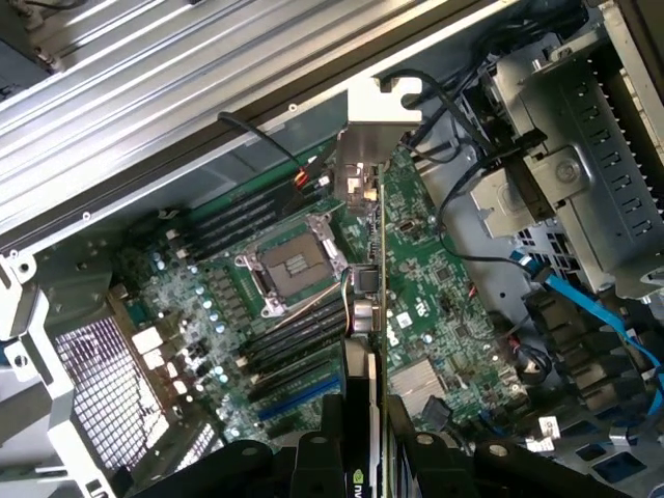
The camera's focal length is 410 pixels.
Okay, how far behind pixel (603, 247) does pixel (537, 286) sit, in centimeters? Format: JSON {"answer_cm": 9.7}
Please estimate how far pixel (525, 404) lies from pixel (310, 382). Answer in centimeters. Format: JSON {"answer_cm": 21.1}
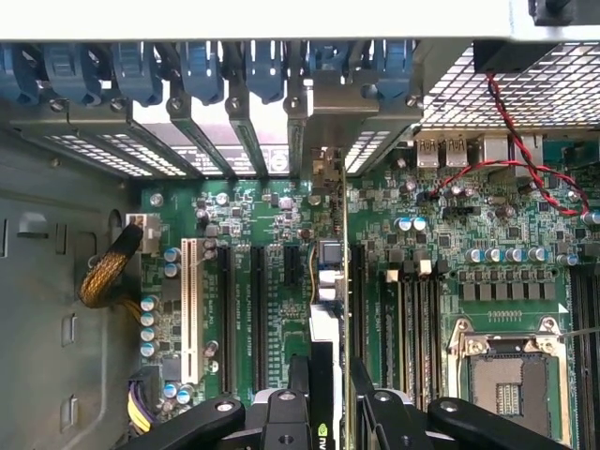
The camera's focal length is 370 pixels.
Please estimate how far pixel (497, 337) lies from pixel (385, 109). Answer in centimeters. Format: JSON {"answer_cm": 17.7}
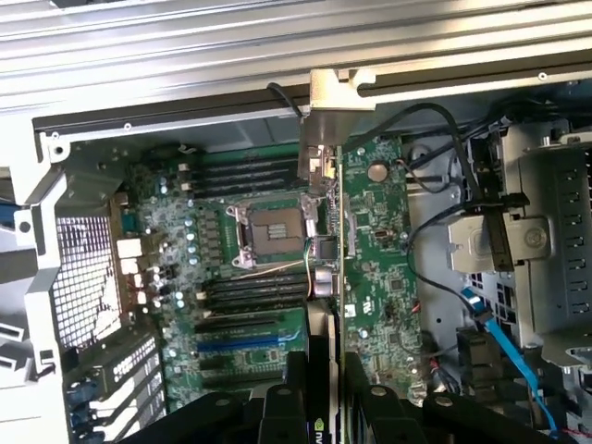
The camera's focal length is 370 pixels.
Please estimate how far pixel (257, 299) lies from pixel (228, 319). Answer in centimeters. Format: JSON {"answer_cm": 3.8}
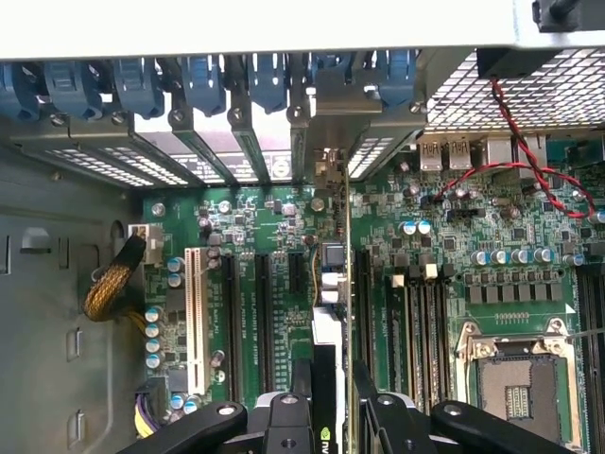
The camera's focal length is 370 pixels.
Please estimate how far pixel (126, 400) lies from pixel (475, 128). Answer in centimeters. Format: JSON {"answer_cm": 25.1}
